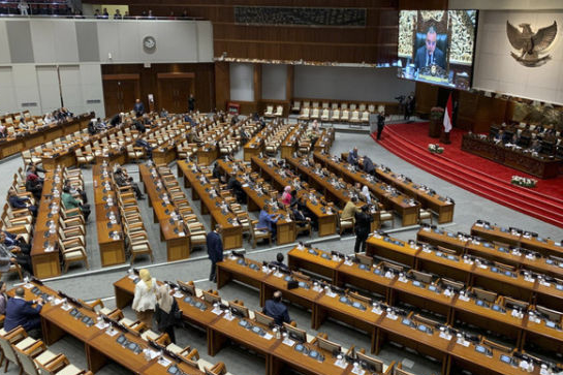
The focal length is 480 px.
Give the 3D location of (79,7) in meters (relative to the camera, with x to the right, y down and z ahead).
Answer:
(-11.92, -10.58, 28.34)

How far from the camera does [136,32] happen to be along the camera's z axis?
85.6 ft

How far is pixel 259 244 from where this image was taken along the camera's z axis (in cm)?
1199

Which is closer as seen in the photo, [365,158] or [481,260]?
[481,260]

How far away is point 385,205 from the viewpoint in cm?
1388

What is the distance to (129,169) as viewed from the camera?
58.5ft

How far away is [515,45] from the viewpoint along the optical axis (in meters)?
17.6

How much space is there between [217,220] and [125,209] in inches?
111

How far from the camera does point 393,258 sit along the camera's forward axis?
10428 mm

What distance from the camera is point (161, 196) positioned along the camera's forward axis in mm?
13113

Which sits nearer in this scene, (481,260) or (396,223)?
(481,260)

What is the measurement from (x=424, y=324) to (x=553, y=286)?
2.89m

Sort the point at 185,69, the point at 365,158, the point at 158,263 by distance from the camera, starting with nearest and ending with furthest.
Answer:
1. the point at 158,263
2. the point at 365,158
3. the point at 185,69

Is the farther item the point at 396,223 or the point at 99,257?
the point at 396,223

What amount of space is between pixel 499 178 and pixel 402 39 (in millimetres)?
10290

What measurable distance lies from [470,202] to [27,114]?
20.4 meters

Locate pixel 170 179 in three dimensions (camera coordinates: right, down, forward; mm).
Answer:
(-3510, -263, 15363)

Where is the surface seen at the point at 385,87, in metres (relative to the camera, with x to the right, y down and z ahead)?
(6.12, -5.88, 28.43)

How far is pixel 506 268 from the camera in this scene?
9097 mm

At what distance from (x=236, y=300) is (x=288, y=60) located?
20.2m

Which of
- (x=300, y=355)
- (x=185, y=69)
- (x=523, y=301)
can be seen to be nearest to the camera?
(x=300, y=355)

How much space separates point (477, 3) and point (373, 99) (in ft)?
33.5

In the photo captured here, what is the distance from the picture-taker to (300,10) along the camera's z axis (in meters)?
25.9
